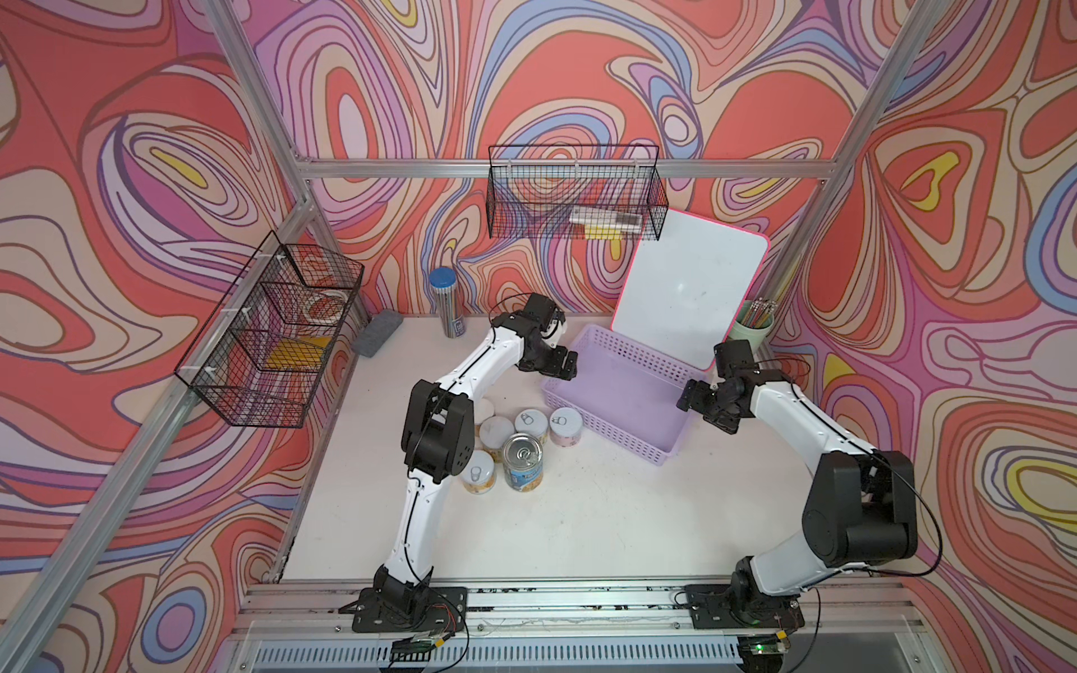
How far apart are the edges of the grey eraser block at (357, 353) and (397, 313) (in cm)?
15.8
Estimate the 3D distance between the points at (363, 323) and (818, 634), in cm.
128.1
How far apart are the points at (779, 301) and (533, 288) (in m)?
0.70
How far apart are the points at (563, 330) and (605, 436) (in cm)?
26.4
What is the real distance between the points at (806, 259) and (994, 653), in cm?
81.2
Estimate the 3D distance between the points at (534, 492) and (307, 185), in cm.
84.4
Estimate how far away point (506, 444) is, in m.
0.85
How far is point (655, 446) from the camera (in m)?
0.87
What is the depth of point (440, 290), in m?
1.04
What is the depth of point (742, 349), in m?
0.73
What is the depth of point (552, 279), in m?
1.18
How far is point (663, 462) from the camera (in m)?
0.93
